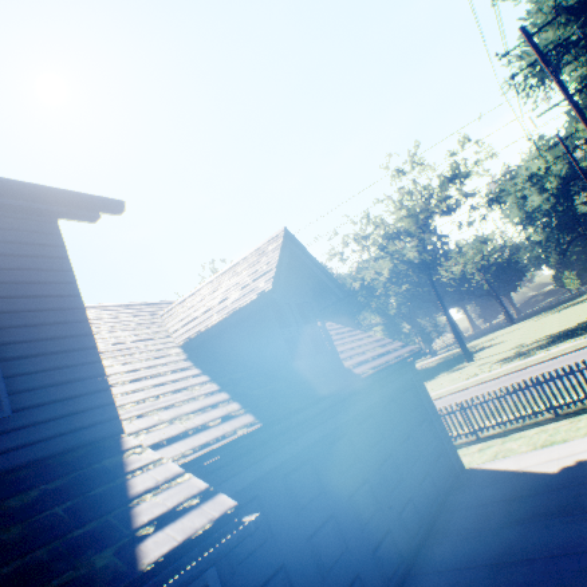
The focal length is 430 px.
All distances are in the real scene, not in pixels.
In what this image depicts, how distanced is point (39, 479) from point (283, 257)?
5.87 metres

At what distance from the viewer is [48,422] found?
402cm

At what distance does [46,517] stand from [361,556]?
17.7 ft

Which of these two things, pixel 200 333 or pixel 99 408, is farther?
pixel 200 333

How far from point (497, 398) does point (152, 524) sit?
1384 cm

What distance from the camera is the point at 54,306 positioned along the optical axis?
15.2 feet

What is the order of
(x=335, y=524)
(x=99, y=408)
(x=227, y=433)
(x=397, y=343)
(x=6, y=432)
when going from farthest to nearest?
(x=397, y=343) > (x=335, y=524) > (x=227, y=433) > (x=99, y=408) > (x=6, y=432)

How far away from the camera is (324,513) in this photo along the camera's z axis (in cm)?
669

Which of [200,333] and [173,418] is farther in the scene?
[200,333]

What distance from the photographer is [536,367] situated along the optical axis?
78.4 feet

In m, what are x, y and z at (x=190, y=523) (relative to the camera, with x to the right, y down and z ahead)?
(-0.84, 1.88, 3.43)

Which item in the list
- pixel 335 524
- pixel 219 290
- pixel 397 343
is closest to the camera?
pixel 335 524

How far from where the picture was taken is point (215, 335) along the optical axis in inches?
326

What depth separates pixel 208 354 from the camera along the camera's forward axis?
28.8 ft

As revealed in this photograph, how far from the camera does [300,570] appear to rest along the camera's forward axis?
5764 millimetres

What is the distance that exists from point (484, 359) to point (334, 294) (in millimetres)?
34452

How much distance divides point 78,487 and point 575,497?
28.1 ft

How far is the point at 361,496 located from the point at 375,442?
1510 millimetres

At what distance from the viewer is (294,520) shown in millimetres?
6097

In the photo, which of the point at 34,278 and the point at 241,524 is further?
the point at 34,278

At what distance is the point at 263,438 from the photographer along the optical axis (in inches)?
223

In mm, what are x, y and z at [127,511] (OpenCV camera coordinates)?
(-1358, 1783, 3420)

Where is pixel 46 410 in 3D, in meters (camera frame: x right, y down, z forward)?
(-2.42, 1.15, 4.06)
